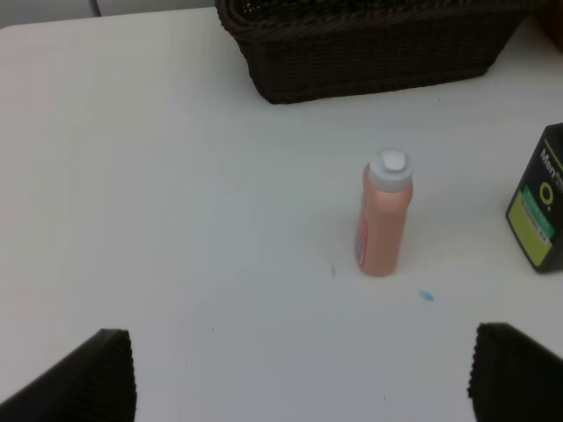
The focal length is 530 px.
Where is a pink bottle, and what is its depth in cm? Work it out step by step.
Position in the image: (384, 215)
Endpoints: (360, 209), (406, 215)
Apparent span = sqrt((406 - 360)^2 + (215 - 209)^2) = 46 px
Physical span ≈ 3.2 cm
Depth = focal length * physical span / apparent span = 530 * 3.2 / 46 = 36.9 cm
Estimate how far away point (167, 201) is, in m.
0.483
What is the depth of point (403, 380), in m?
0.366
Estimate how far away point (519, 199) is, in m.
0.417
